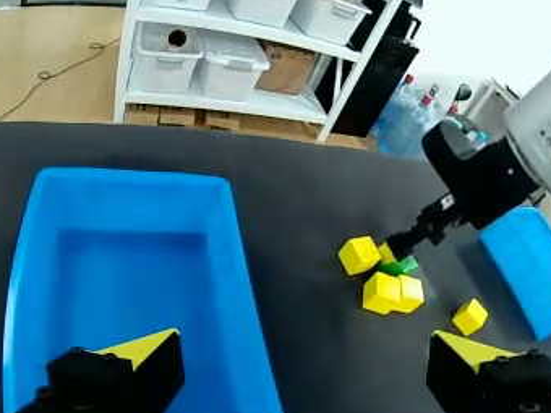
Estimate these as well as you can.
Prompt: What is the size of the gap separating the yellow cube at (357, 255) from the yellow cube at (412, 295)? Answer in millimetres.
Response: 31

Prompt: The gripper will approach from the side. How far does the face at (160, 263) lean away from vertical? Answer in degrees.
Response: 89

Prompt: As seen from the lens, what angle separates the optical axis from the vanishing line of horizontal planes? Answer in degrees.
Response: 43

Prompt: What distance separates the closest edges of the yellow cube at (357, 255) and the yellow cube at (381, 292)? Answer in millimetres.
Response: 14

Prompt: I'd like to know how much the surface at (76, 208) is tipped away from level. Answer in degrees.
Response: 87

